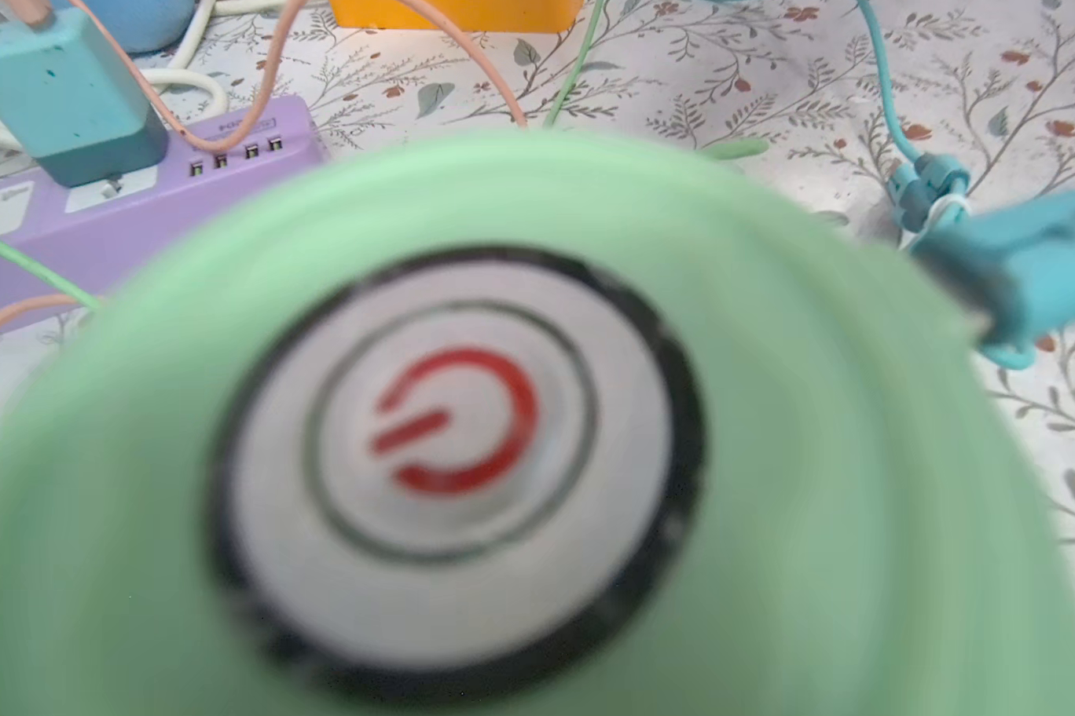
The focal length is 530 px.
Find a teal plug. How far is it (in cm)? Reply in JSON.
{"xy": [53, 82], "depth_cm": 17.8}
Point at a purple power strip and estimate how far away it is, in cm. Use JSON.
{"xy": [96, 228], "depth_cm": 19.8}
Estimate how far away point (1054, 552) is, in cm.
12.6
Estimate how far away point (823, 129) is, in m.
0.24
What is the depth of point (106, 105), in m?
0.19
